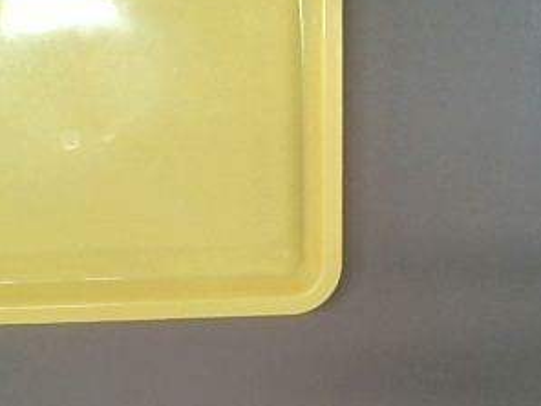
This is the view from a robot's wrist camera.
[INFO] distance camera to the spot at (x=127, y=150) (centimeters): 53
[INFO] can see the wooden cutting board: False.
[INFO] the yellow tray located at (x=95, y=127) z distance from camera (centimeters): 52
[INFO] the spot at (x=81, y=44) distance to camera (centimeters): 51
